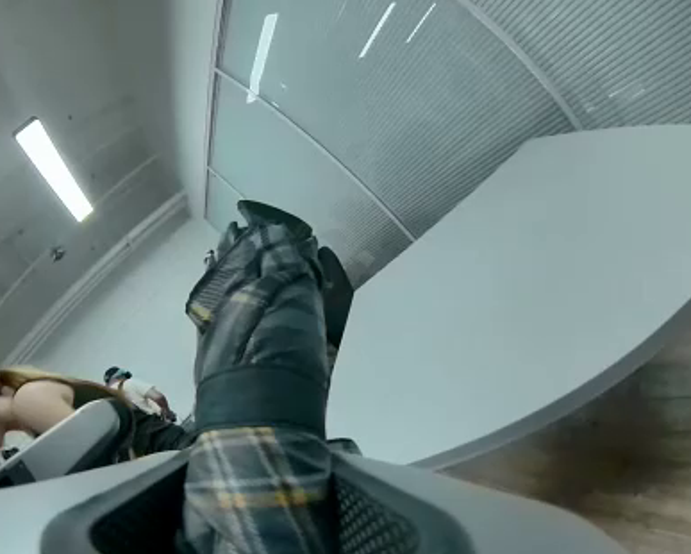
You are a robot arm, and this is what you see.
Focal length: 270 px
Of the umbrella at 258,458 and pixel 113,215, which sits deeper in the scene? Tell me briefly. Pixel 113,215 sits farther back.
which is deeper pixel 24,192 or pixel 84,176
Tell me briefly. Pixel 84,176 is further away.
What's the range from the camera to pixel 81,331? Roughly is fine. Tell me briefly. Its depth is about 7 ft.
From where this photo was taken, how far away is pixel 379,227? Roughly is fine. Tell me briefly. Roughly 6 ft.
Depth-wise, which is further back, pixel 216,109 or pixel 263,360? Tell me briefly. My answer is pixel 216,109.
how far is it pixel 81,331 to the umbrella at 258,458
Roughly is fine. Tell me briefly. I'd say 12 ft.
